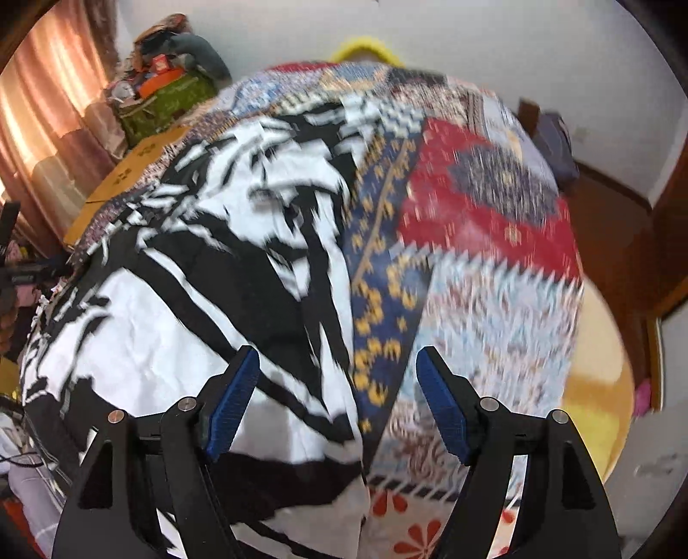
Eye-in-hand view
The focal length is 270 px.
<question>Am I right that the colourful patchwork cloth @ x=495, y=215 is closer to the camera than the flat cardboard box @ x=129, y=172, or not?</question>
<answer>Yes.</answer>
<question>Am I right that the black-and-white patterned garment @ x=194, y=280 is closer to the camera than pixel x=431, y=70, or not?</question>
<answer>Yes.</answer>
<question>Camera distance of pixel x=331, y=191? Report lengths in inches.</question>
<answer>8.2 in.</answer>
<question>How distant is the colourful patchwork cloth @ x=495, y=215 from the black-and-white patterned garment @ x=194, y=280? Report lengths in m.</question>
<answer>0.229 m.</answer>
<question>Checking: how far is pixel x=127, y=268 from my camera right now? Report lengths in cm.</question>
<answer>17.2 cm.</answer>
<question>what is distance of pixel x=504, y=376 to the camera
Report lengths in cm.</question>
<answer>14.3 cm.</answer>
